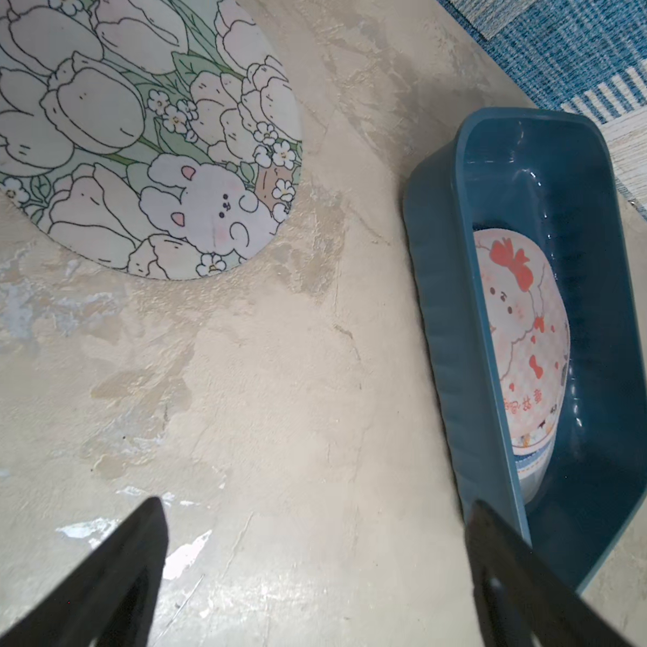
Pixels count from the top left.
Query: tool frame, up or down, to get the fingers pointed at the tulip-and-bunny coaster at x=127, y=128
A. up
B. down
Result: A.
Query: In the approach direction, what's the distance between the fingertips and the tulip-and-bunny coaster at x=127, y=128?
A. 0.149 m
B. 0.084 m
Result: A.
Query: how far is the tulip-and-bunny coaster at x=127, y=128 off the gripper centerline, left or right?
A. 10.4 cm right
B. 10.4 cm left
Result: B.
